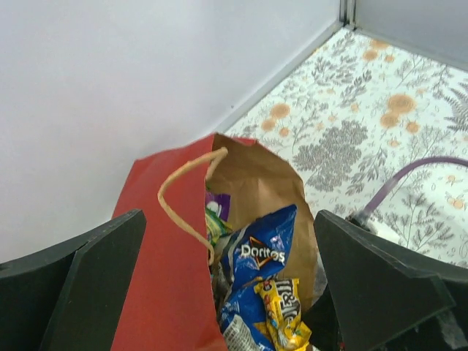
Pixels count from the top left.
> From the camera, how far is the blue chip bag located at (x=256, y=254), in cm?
36.7 cm
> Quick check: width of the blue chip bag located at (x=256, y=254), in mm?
109 mm
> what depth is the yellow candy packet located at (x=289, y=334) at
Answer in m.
0.327 m
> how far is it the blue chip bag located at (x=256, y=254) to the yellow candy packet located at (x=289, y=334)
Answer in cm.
10.0 cm
